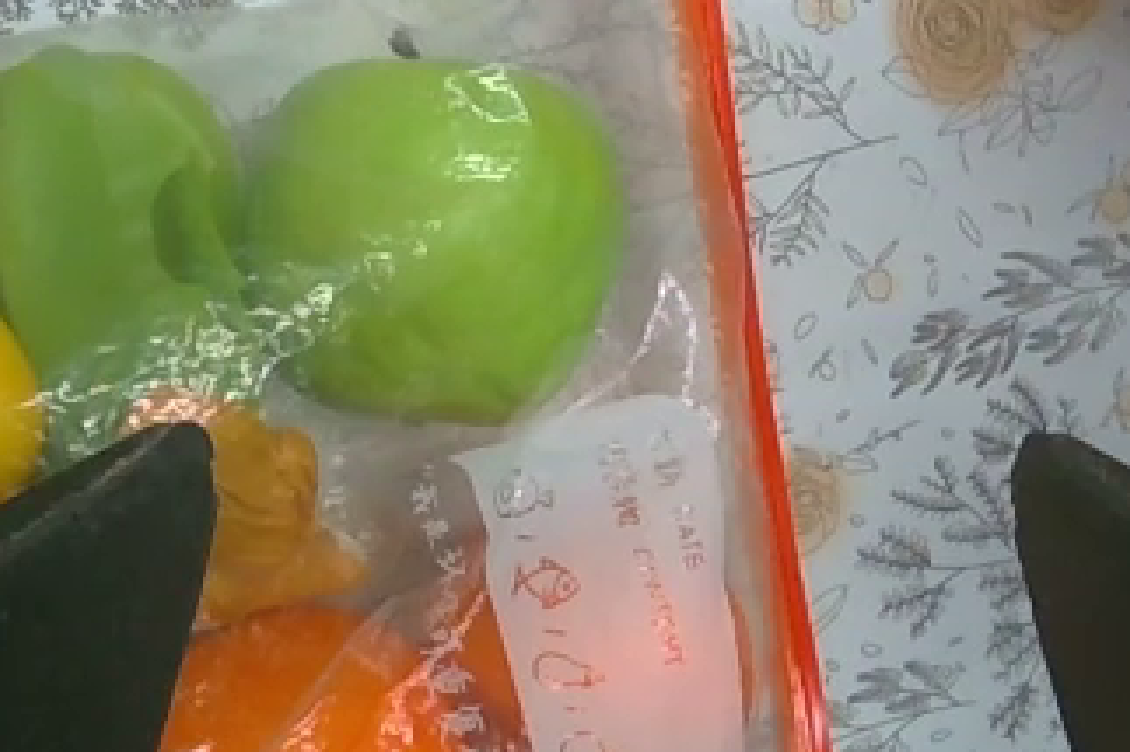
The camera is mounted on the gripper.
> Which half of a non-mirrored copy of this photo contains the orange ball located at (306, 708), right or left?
Left
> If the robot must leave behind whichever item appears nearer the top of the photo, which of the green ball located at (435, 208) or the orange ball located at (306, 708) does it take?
The orange ball
